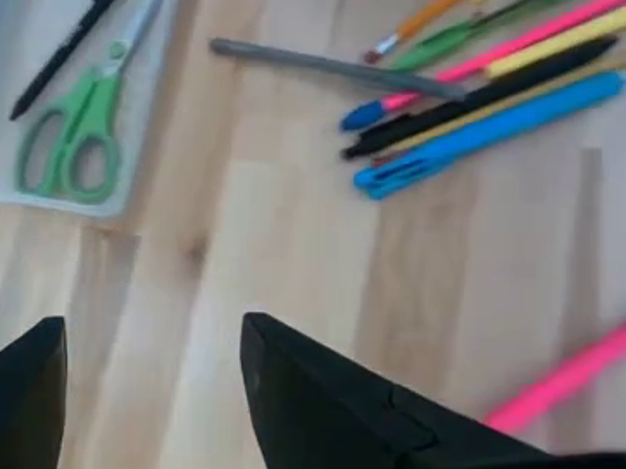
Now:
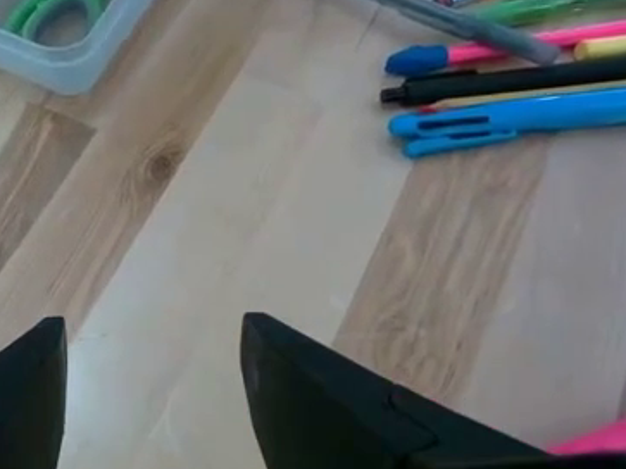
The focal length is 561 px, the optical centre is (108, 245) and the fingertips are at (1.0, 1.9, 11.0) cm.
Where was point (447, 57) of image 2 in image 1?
[383, 110]
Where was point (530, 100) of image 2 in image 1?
[453, 131]
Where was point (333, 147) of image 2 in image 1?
[317, 204]
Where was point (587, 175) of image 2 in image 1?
[511, 179]
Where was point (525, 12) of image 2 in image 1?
[438, 51]
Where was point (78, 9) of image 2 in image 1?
[97, 143]
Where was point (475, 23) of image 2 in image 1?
[397, 76]
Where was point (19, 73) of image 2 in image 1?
[68, 210]
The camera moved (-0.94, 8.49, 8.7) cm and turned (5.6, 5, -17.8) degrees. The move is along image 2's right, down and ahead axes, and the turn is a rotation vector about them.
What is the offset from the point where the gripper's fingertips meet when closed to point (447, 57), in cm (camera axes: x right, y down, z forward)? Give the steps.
In image 1: (383, 110)
Lens distortion: small
Without the rotation = (383, 110) rotated by (-5.6, -5, 17.8) degrees = (341, 248)
Disparity in y = 248 - 57 = 191 px
Pixels from centre = 248 - 245 = 3 px
Depth = (focal length * move down - pixels from centre * move ahead) / disparity = (561 * 8.49 - 3 * 8.7) / 191 = (4762.89 - 26.1) / 191 = 4736.79 / 191 = 24.8 cm
Right of the camera ≈ 15.2 cm
Down from the camera ≈ -8.4 cm
From the fingertips = (right, down, depth) - fingertips = (15.2, -8.4, 24.8) - (1.0, 1.9, 11.0) = (14.2, -10.3, 13.8) cm
Would closing now pinch that exact spot? no
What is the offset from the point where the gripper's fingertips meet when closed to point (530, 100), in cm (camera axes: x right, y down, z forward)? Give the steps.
In image 1: (453, 131)
Lens distortion: small
Without the rotation = (453, 131) rotated by (-5.6, -5, 17.8) degrees = (397, 287)
Disparity in y = 287 - 100 = 187 px
Pixels from centre = 287 - 245 = 42 px
Depth = (focal length * move down - pixels from centre * move ahead) / disparity = (561 * 8.49 - 42 * 8.7) / 187 = (4762.89 - 365.4) / 187 = 4397.49 / 187 = 23.5 cm
Right of the camera ≈ 17.9 cm
Down from the camera ≈ -6.2 cm
From the fingertips = (right, down, depth) - fingertips = (17.9, -6.2, 23.5) - (1.0, 1.9, 11.0) = (16.9, -8.1, 12.5) cm
Would closing now pinch that exact spot? no
